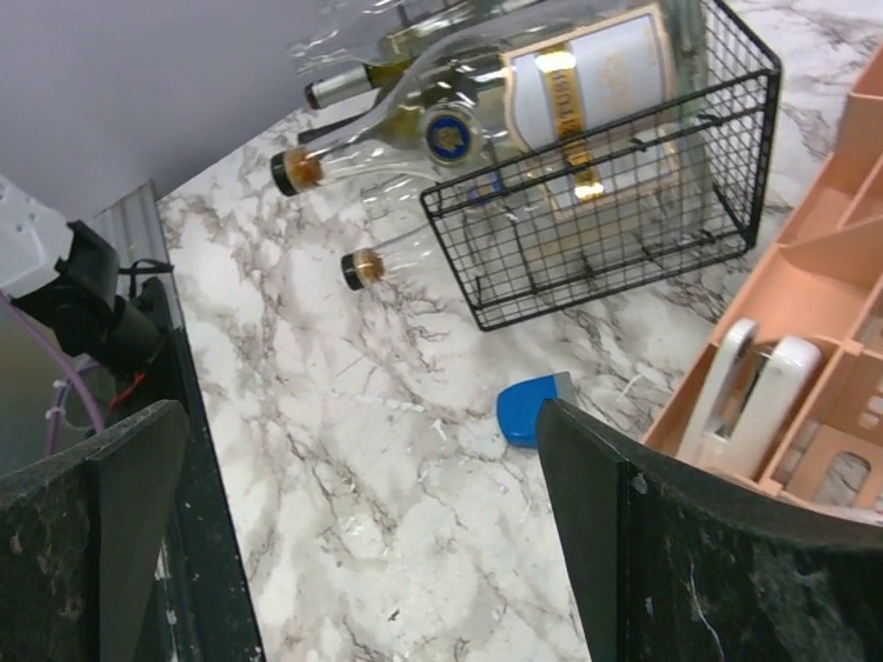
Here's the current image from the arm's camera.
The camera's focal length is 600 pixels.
After going 12 cm forward, am I still short of the bottle seen at (x=495, y=95)?
Yes

Should the hand be moved left or right to match up with the bottle seen at (x=495, y=95)? Tell me briefly.
From the hand's current position, the bottle seen at (x=495, y=95) is to the right.

